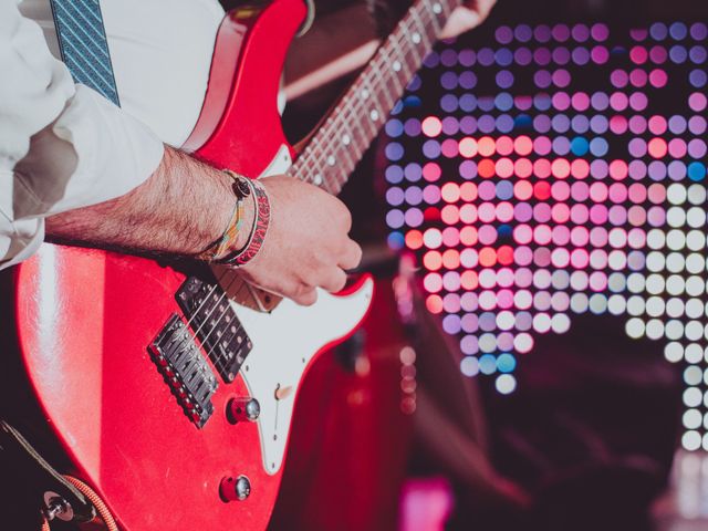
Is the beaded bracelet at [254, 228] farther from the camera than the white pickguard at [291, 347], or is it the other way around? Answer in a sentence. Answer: Given the beaded bracelet at [254, 228] and the white pickguard at [291, 347], the farther one from the lens is the white pickguard.
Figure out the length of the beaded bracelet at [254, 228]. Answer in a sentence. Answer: Tip to tip, the beaded bracelet at [254, 228] measures about 5.8 centimetres.
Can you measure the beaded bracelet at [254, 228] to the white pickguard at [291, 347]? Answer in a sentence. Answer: The straight-line distance between the beaded bracelet at [254, 228] and the white pickguard at [291, 347] is 16.0 centimetres.
